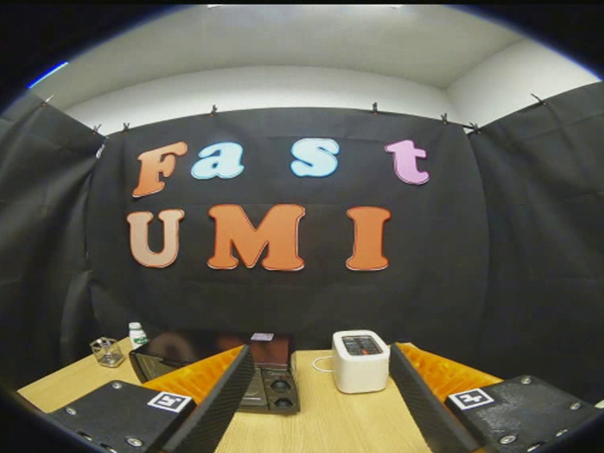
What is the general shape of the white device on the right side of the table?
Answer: A box with rounded edges
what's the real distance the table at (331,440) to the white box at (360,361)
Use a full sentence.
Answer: From the table at (331,440) to the white box at (360,361) it is 26.5 centimetres.
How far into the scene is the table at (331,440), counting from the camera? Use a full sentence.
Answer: Along the camera's viewing axis, the table at (331,440) is 32.8 centimetres out.
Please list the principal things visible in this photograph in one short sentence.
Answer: The photograph shows a table, a black appliance with knobs, a white device, a small bottle, a clear container, cut-out letters on black cloth, and two gripper fingers.
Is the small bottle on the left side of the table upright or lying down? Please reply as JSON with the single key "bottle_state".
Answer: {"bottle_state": "upright"}
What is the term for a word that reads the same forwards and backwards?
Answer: A palindrome
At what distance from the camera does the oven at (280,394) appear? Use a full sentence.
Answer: In camera coordinates, the oven at (280,394) has a depth of 45.0 centimetres.
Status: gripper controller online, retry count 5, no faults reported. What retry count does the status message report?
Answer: The status message reports a retry count of 5.
